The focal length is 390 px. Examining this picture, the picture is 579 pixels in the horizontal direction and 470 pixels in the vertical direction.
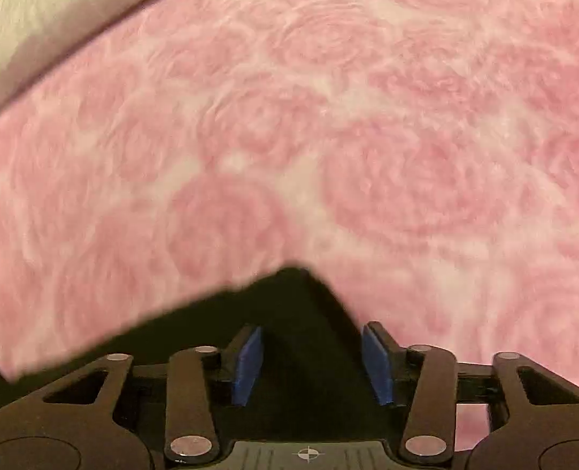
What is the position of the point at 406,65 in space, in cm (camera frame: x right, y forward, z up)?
(10.3, 32.3, 15.1)

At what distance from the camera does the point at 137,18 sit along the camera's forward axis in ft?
1.692

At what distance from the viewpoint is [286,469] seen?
5.3 centimetres

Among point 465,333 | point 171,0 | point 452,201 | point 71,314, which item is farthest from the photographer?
point 171,0

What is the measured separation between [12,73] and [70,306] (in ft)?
1.509

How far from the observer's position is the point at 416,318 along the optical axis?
0.723ft

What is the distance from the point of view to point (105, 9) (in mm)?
502

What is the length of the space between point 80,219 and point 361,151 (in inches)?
10.55

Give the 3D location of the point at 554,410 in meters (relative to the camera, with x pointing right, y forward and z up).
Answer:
(0.050, 0.058, -0.034)

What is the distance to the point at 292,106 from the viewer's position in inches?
13.22

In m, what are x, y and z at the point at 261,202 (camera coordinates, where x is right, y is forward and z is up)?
(-0.021, 0.295, 0.024)

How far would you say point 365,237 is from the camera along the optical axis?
25.6 centimetres

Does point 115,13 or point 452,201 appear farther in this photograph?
point 115,13

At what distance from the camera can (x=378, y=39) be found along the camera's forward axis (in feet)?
1.152

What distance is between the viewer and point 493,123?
26.8 cm

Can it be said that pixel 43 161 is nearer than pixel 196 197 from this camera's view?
No

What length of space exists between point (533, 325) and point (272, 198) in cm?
19.8

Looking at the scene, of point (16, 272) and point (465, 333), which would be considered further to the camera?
point (16, 272)

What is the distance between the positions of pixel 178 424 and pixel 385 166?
246 mm

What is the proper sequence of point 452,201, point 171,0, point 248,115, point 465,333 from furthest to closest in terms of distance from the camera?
1. point 171,0
2. point 248,115
3. point 452,201
4. point 465,333

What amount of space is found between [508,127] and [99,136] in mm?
406

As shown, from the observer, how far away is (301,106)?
33.2 cm

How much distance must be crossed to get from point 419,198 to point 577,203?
0.373 ft
